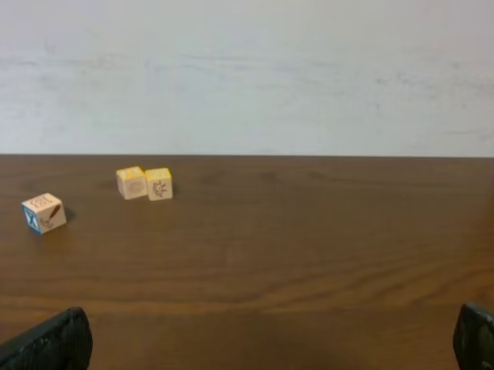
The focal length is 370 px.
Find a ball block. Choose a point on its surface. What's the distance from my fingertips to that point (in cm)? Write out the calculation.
Where the fingertips would meet: at (263, 338), depth ≈ 9.5 cm
Ball block: at (158, 176), depth ≈ 46.5 cm
Ahead = object depth − fingertip depth = 46.5 − 9.5 = 37.0 cm
Right of the fingertips ≈ -13.4 cm
Down from the fingertips ≈ -6.8 cm
Straight-line distance = √(ahead² + right² + down²) = √(37.0² + (-13.4)² + (-6.8)²) = 39.9 cm
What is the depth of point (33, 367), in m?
0.07
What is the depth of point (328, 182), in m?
0.55
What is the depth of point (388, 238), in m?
0.43
